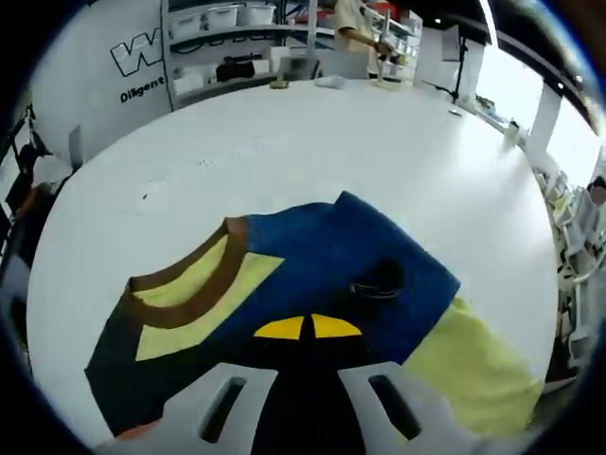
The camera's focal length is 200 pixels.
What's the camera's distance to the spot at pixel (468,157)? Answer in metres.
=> 0.343 metres
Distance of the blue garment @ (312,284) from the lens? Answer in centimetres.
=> 14.5 centimetres
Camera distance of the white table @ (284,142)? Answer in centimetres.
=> 30.9 centimetres
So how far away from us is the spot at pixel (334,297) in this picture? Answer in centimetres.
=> 13.8 centimetres
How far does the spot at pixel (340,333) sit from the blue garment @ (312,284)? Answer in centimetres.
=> 6.4 centimetres
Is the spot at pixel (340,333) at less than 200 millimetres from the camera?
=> yes
